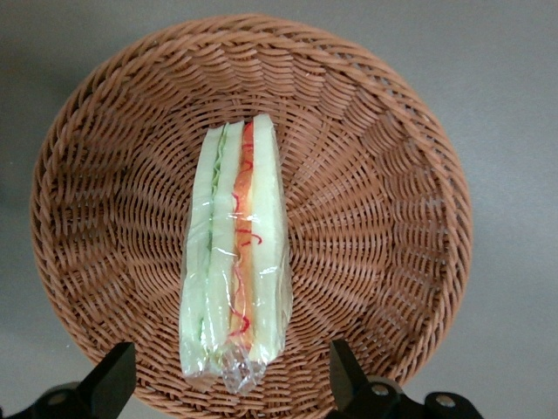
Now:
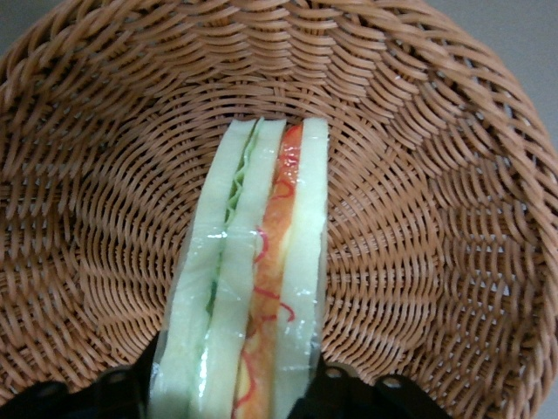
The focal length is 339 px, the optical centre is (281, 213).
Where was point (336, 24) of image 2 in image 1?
[256, 51]
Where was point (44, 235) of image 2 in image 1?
[98, 241]
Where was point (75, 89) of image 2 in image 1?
[99, 134]
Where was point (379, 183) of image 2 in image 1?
[322, 149]
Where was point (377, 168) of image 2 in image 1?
[319, 139]
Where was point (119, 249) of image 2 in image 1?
[152, 241]
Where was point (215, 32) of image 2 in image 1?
[181, 74]
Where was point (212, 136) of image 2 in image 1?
[197, 144]
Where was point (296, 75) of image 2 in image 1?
[244, 87]
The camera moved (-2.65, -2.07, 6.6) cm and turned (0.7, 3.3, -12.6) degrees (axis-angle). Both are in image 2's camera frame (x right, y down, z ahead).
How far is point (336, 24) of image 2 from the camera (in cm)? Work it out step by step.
Same point in image 1: (256, 51)
Lens distortion: small
Corrected for the turn = (256, 51) rotated by (-0.7, -3.3, 12.6) degrees = (272, 52)
Disparity in x = 272 - 336 = -64 px
Pixels from centre = 272 - 281 = -9 px
Depth = (focal length * move right - pixels from centre * move ahead) / disparity = (339 * (-2.65) - (-9) * 6.6) / (-64) = (-898.35 - (-59.4)) / (-64) = -838.95 / (-64) = 13.1 cm
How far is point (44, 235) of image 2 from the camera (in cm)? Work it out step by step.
Same point in image 1: (98, 241)
Lens distortion: small
Corrected for the turn = (98, 241) rotated by (-0.7, -3.3, 12.6) degrees = (70, 202)
Disparity in y = 202 - 235 = -33 px
Pixels from centre = 202 - 213 = -11 px
Depth = (focal length * move down - pixels from centre * move ahead) / disparity = (339 * (-2.07) - (-11) * 6.6) / (-33) = (-701.73 - (-72.6)) / (-33) = -629.13 / (-33) = 19.1 cm
